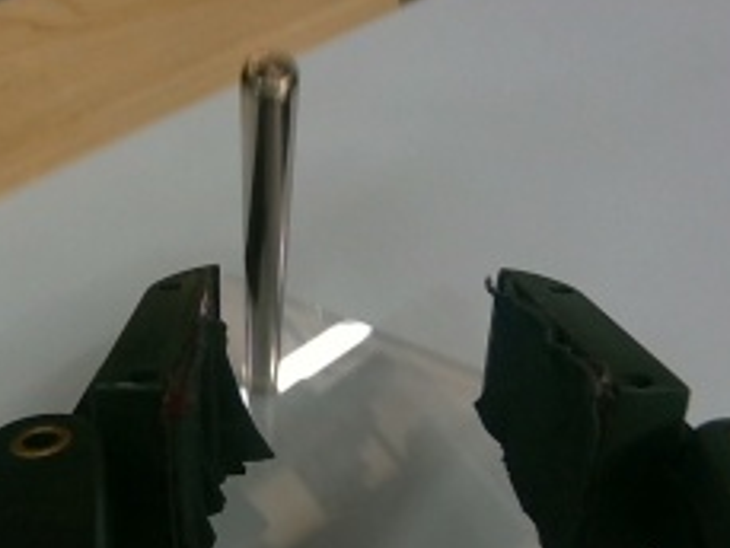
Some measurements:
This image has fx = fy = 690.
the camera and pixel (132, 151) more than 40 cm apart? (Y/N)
N
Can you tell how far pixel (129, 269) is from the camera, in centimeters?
about 13.6 cm
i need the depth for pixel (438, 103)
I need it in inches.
about 6.8 in
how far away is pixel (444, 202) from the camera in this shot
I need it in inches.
about 6.1 in
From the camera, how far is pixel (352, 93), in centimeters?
about 17.1 cm
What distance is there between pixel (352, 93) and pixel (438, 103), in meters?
about 0.021 m
